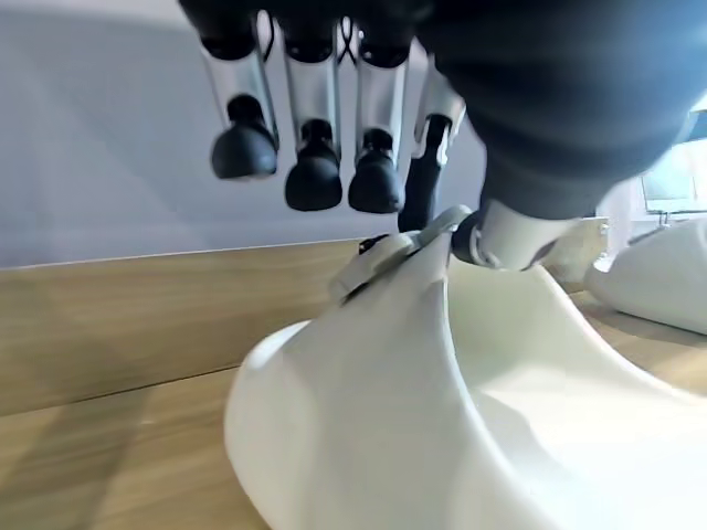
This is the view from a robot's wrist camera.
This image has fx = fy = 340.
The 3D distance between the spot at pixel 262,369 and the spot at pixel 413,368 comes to 62 mm.
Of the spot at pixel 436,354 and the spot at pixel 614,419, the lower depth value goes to the spot at pixel 436,354.
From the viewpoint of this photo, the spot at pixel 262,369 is 124 mm away.
